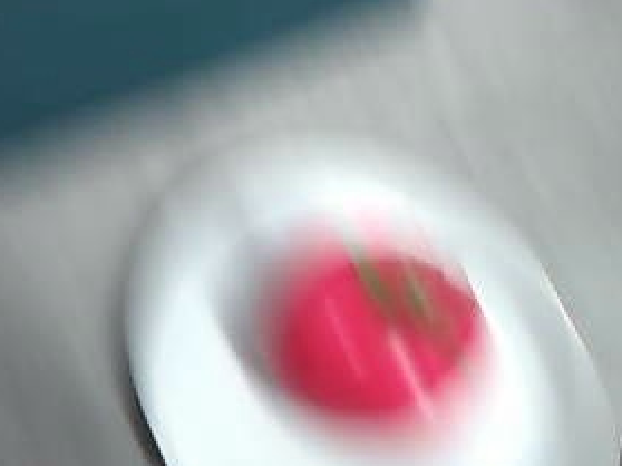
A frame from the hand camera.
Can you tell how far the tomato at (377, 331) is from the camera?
approx. 35.6 cm
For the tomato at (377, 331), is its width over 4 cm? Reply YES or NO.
YES
